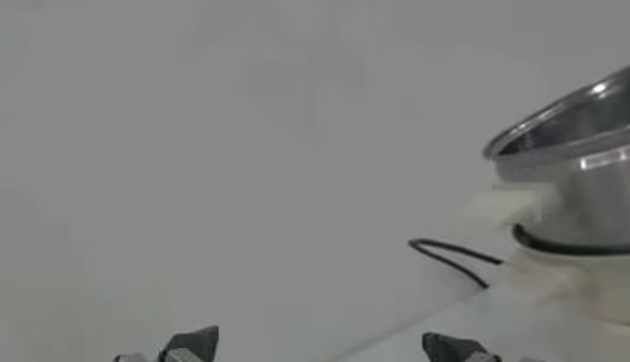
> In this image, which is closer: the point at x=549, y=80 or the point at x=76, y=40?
the point at x=76, y=40
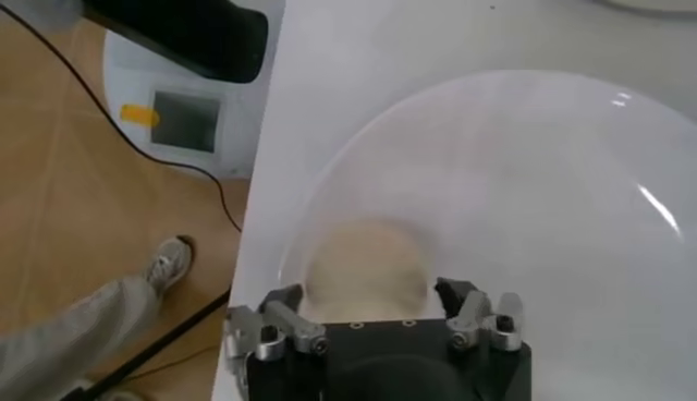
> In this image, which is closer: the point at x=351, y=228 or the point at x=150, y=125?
the point at x=351, y=228
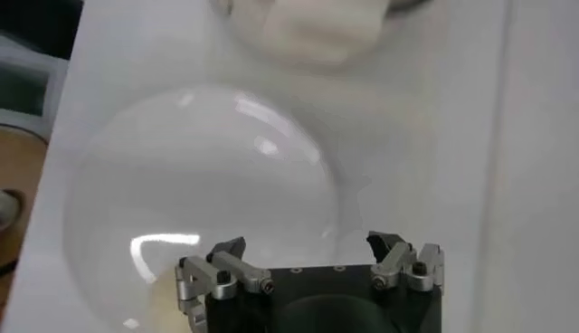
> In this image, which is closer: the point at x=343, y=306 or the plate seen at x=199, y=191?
the point at x=343, y=306
